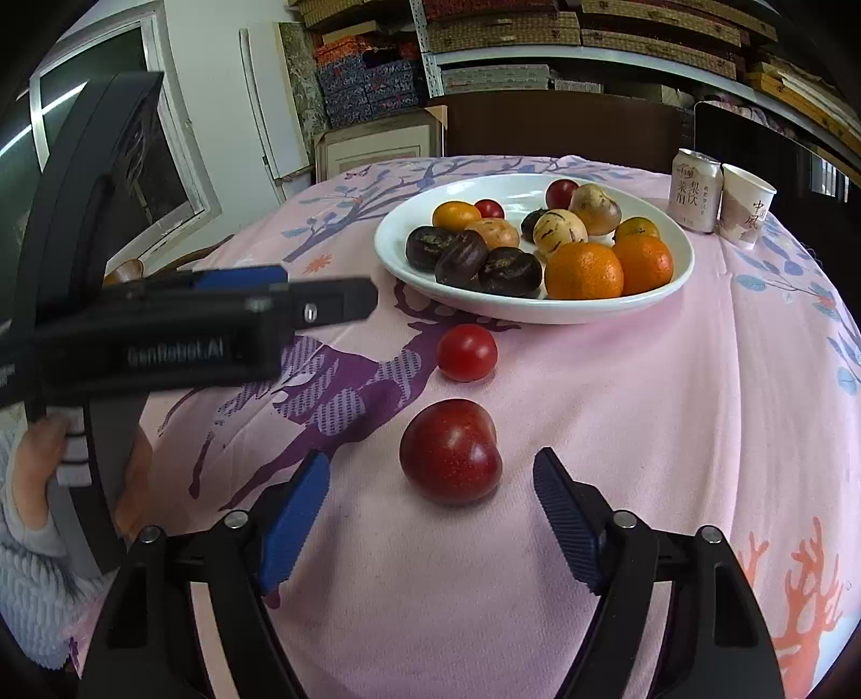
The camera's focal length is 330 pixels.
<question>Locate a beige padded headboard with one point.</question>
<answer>not in view</answer>
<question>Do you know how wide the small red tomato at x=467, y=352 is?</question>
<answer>0.030m</answer>
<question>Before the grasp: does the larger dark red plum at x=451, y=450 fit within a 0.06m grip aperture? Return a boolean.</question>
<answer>true</answer>
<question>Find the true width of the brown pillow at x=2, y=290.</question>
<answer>not in frame</answer>
